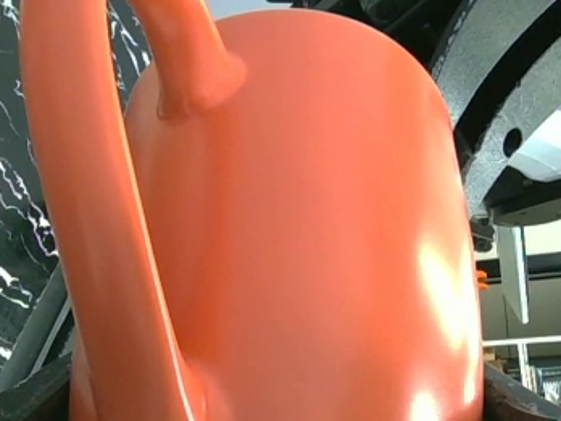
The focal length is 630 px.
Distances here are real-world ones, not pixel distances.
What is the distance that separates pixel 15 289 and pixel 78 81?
0.440 metres

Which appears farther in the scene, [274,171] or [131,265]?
[274,171]

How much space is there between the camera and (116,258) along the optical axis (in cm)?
7.6

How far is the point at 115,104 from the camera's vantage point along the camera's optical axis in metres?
0.081

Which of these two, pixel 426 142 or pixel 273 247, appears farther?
pixel 426 142

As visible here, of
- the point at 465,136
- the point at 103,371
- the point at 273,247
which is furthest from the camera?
the point at 465,136

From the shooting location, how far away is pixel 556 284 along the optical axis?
13.443 feet

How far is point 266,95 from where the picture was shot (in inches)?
4.47

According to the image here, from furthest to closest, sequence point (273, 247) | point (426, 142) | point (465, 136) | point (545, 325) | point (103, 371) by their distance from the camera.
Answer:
point (545, 325)
point (465, 136)
point (426, 142)
point (273, 247)
point (103, 371)

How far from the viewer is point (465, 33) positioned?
17.2cm

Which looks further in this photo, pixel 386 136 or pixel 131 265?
pixel 386 136

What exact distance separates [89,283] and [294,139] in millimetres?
46

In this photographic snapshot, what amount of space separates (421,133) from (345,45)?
0.074 feet

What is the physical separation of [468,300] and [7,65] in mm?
489

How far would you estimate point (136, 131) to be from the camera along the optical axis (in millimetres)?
119

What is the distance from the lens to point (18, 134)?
0.508 metres

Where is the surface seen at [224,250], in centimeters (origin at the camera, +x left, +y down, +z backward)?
(0.8, 0.6, -9.6)

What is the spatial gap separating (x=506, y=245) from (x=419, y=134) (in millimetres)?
1157

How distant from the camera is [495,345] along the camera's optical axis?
4.066 metres

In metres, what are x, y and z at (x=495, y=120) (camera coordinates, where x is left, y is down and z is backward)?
(-0.063, -0.026, -0.185)

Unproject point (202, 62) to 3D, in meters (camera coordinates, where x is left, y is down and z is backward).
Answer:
(0.014, -0.026, -0.113)

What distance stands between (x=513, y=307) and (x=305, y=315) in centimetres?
120.3

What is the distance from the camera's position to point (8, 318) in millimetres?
463
